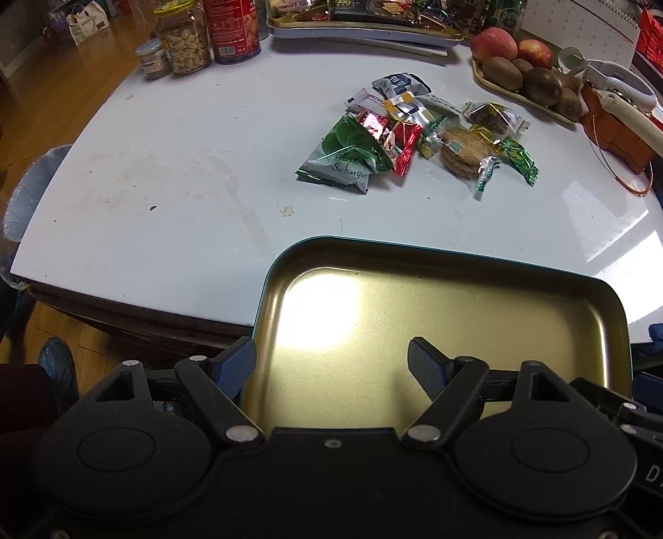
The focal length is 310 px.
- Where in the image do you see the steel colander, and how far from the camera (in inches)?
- There isn't a steel colander in this view.
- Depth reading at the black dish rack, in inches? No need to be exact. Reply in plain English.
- I don't see any black dish rack in this image.
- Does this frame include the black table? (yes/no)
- no
